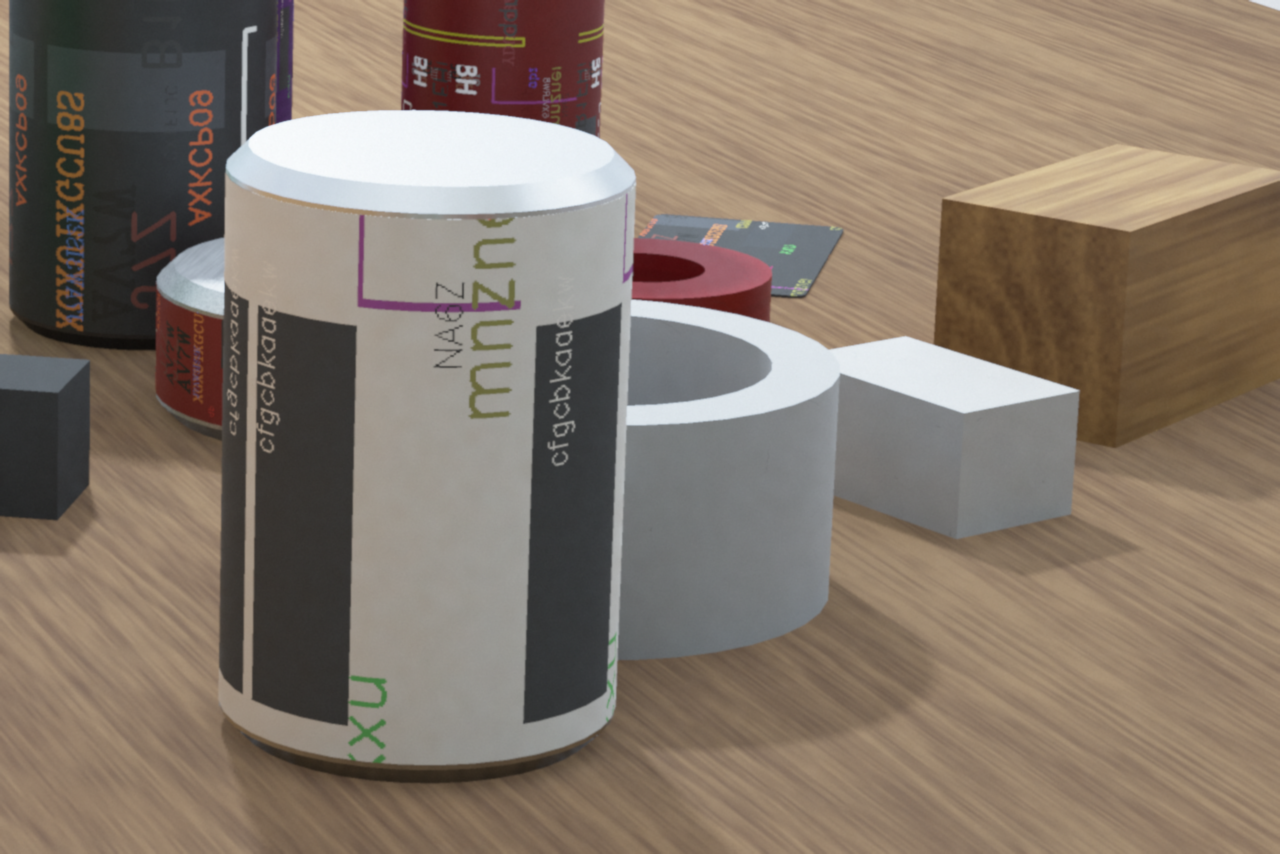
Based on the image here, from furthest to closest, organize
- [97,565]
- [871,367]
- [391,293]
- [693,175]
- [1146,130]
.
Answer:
[1146,130] > [693,175] > [871,367] > [97,565] > [391,293]

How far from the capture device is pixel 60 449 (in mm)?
933

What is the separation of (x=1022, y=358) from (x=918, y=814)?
269mm

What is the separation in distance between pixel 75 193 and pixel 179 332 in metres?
0.08

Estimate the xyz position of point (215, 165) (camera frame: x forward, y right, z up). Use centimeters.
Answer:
(106.7, -10.4, 6.4)

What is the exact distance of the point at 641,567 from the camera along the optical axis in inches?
33.62

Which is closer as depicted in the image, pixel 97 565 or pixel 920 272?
pixel 97 565

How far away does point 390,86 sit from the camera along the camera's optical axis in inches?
55.67

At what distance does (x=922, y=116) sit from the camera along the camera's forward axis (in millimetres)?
1400

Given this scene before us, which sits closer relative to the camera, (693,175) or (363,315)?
(363,315)

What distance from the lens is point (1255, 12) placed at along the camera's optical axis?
161.5 cm

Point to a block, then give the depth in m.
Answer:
[951,439], 0.944 m

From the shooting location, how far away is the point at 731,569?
0.86 meters

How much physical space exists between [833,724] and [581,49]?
1.163 feet

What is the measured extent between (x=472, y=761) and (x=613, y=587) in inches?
1.72

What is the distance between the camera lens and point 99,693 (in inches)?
32.58

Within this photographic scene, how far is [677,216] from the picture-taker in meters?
1.24

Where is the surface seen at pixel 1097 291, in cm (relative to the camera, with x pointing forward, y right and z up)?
(101.8, 10.7, 3.2)
